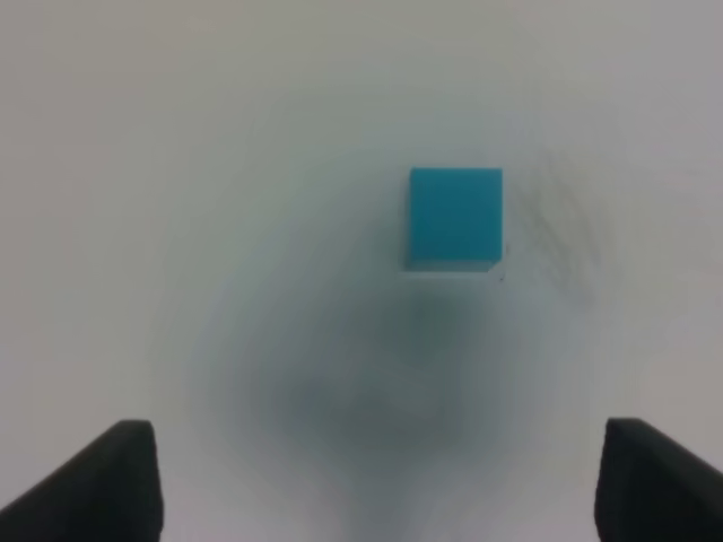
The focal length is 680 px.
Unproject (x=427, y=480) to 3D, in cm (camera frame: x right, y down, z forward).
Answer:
(2.7, 9.2, 30.9)

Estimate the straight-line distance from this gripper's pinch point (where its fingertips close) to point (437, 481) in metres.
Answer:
0.198

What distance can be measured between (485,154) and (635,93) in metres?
0.081

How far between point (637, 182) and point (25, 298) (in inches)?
11.75

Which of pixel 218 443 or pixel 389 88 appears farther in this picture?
pixel 389 88

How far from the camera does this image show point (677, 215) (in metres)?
0.331

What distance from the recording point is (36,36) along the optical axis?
354mm

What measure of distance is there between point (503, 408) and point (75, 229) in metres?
0.220

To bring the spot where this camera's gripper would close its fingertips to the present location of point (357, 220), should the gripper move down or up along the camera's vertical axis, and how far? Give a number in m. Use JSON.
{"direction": "up", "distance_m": 0.057}

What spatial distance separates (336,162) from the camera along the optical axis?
33.9cm

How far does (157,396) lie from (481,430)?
0.149 meters

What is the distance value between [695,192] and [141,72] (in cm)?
28.0

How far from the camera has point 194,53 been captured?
13.83 inches

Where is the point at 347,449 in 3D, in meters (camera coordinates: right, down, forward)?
(-0.009, 0.079, 0.311)

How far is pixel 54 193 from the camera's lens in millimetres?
338

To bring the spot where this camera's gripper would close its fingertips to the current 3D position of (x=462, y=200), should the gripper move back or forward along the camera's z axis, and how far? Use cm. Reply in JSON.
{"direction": "forward", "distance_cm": 17.1}

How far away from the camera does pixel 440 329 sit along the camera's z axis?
32.2 cm

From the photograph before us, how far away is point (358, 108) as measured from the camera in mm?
344

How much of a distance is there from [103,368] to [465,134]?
0.206 meters

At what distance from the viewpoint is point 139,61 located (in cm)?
35.1

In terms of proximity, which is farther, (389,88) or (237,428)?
(389,88)

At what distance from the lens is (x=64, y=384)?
0.320m

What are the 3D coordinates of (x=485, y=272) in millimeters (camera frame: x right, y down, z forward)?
(56, -1, 325)

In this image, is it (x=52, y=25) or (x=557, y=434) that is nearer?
(x=557, y=434)

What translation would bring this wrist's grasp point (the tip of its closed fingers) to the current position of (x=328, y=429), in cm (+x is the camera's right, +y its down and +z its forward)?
(-2.1, 4.0, 18.9)
